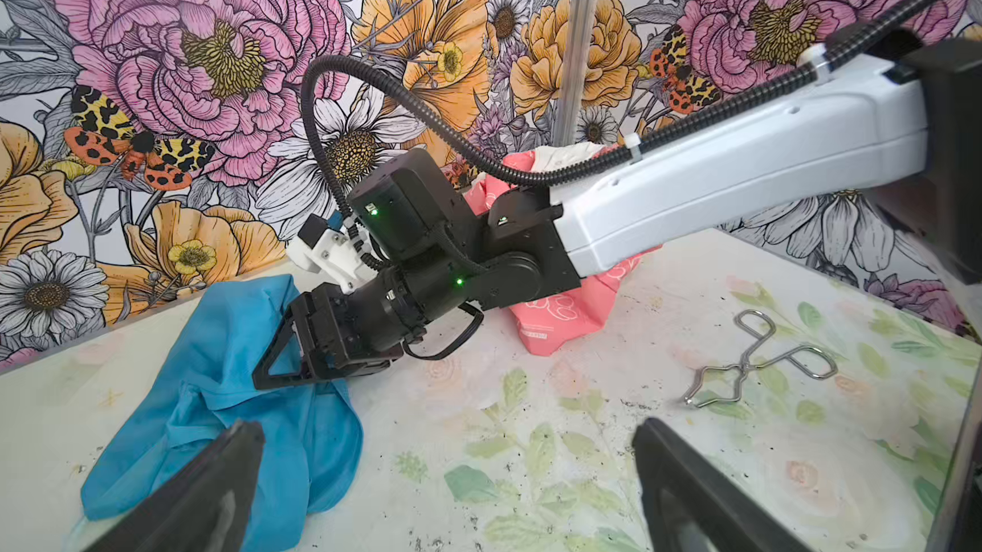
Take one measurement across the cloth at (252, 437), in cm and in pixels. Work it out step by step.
Actual size: about 23.0 cm
Endpoints: (157, 376), (344, 497)
Size in the image = sqrt((344 - 157)^2 + (497 - 376)^2) = 223 px
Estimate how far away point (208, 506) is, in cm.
7.3
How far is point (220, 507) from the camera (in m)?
0.078
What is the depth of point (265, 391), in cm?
33.6
